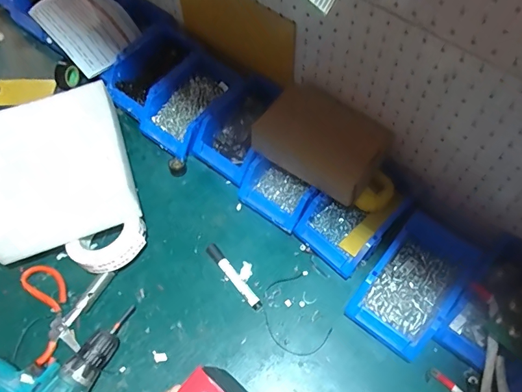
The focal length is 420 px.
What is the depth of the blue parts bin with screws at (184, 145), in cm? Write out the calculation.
Edge pixels: (220, 62), (158, 144)
Real size across the view: about 19.8 cm
Size in pixels = sqrt((220 - 158)^2 + (144 - 62)^2) = 103 px
Depth = focal length * real size / size in pixels = 420 * 19.8 / 103 = 80.7 cm
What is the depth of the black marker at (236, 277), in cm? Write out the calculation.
Edge pixels: (208, 245), (259, 308)
Real size across the view: about 12.8 cm
Size in pixels = sqrt((259 - 208)^2 + (308 - 245)^2) = 81 px
Depth = focal length * real size / size in pixels = 420 * 12.8 / 81 = 66.4 cm
